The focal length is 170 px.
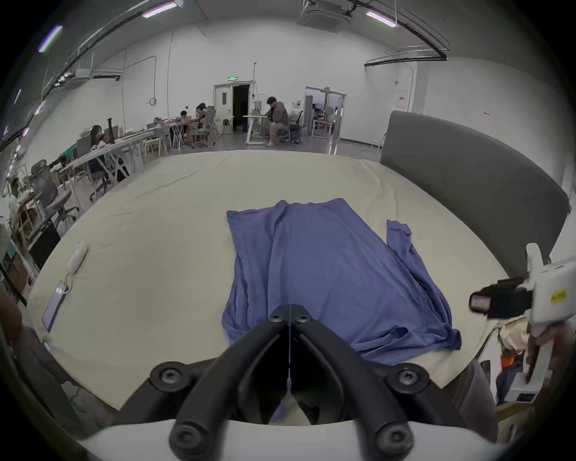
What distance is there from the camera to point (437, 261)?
0.371m

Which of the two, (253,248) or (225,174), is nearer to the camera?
(253,248)

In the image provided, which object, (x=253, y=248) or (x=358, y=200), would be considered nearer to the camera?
(x=253, y=248)

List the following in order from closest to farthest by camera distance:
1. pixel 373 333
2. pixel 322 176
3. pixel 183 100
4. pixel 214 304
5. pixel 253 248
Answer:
1. pixel 373 333
2. pixel 214 304
3. pixel 253 248
4. pixel 322 176
5. pixel 183 100

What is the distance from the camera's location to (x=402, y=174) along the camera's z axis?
107.4cm

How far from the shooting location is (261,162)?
35.66 inches

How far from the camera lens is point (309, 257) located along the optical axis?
0.358m

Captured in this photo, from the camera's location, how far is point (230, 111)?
17.150ft

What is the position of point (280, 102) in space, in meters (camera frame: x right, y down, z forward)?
(-0.189, -3.048, 3.301)

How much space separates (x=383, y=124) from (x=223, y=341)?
8.910m

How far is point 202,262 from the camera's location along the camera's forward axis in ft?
1.088

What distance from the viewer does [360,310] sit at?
0.264 metres

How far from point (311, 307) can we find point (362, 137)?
8.286 m

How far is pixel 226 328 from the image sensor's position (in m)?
0.230

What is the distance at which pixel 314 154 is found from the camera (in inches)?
46.87

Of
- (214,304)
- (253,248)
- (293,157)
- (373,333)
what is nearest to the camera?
(373,333)

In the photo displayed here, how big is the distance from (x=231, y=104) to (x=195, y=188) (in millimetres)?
6645

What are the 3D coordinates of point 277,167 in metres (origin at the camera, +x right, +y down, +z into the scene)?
(-0.054, -0.326, 0.844)

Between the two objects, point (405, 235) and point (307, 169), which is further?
point (307, 169)

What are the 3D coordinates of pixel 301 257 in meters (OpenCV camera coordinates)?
(0.028, 0.055, 0.356)

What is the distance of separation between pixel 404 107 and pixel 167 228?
860.4 centimetres

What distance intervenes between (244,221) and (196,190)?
12.41 inches

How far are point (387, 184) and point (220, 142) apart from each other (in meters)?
4.749
